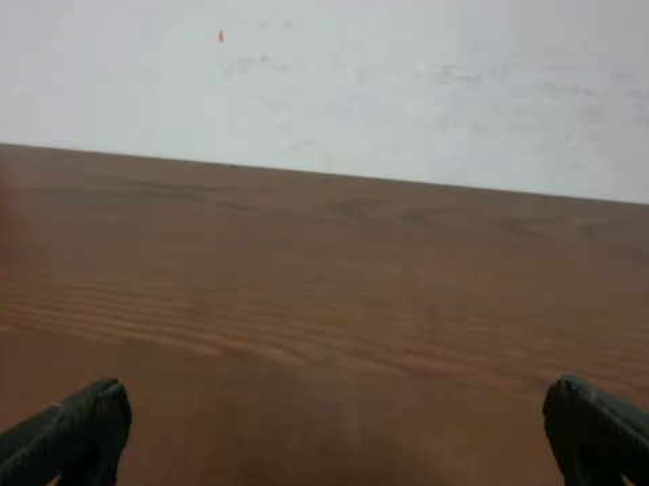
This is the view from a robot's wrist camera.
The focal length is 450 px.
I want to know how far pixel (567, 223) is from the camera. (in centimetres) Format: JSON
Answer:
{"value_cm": 52.9}
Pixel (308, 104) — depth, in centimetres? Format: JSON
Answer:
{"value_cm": 57.8}
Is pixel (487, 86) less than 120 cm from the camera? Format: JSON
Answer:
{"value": true}
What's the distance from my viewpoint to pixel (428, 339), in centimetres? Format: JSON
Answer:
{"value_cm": 34.7}
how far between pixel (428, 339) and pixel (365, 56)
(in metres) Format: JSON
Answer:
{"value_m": 0.361}
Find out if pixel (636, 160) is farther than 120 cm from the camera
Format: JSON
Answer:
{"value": false}
